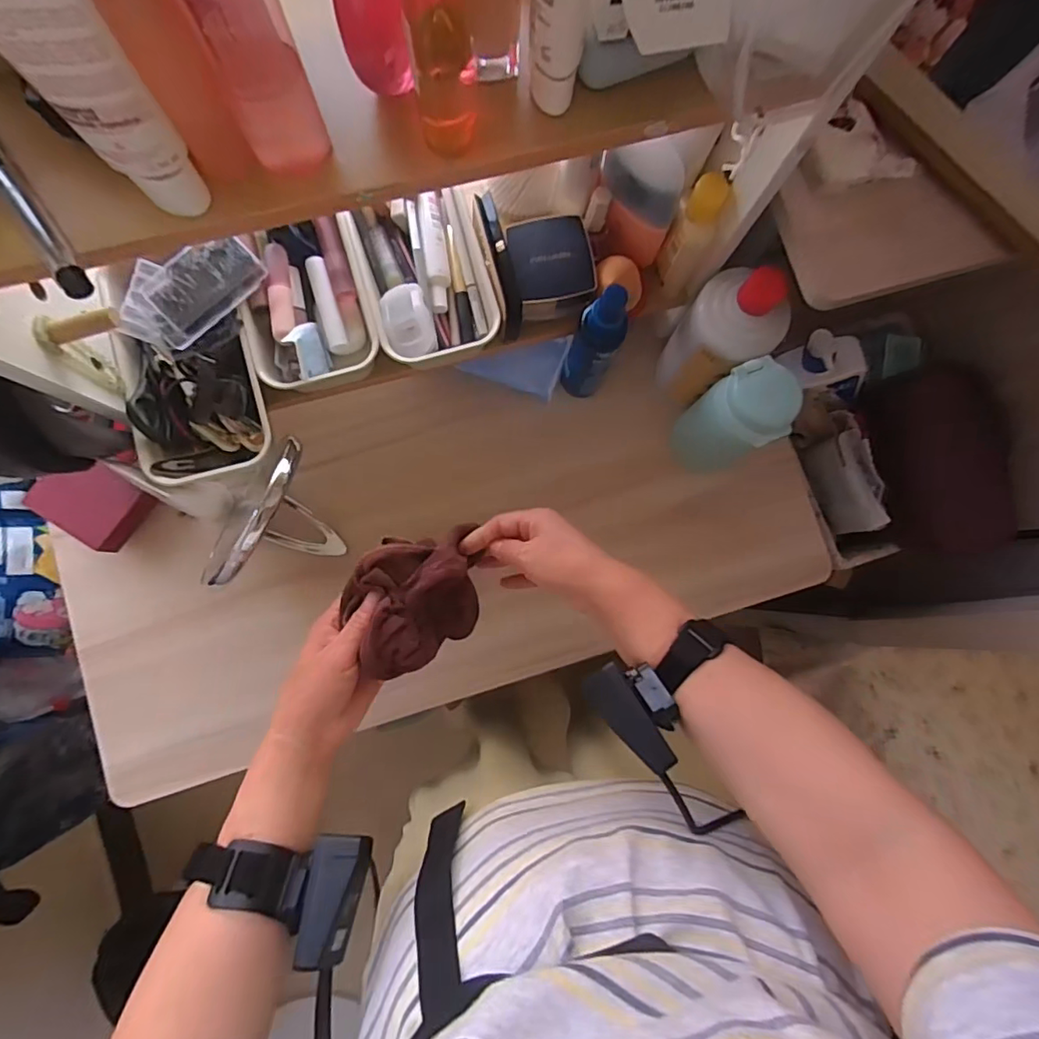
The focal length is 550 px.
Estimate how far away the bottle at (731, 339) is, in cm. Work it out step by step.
Edge pixels: (656, 372), (788, 290)
Real size ≈ 14.0 cm
Size in the image = √((788 − 656)² + (372 − 290)²) = 155 px
Distance = focal length × real size ÷ size in the image = 550 × 14.0 ÷ 155 = 49.7 cm
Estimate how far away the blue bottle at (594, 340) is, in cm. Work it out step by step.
Edge pixels: (620, 285), (573, 396)
Real size ≈ 10.8 cm
Size in the image = √((620 − 573)² + (396 − 285)²) = 121 px
Distance = focal length × real size ÷ size in the image = 550 × 10.8 ÷ 121 = 49.1 cm
